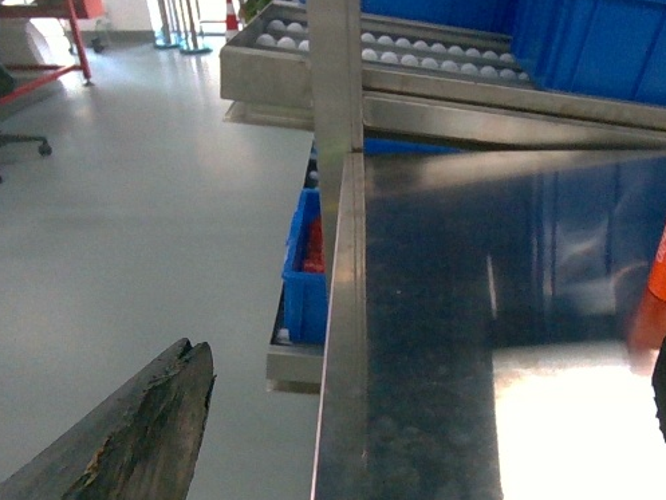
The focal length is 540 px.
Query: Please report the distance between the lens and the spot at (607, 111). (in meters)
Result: 0.731
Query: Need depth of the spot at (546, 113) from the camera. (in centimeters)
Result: 73.9
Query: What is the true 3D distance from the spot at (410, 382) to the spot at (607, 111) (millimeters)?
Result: 576
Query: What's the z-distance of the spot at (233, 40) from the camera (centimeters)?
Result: 75.3
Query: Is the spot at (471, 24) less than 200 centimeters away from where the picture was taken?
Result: yes
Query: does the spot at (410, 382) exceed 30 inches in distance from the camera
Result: no
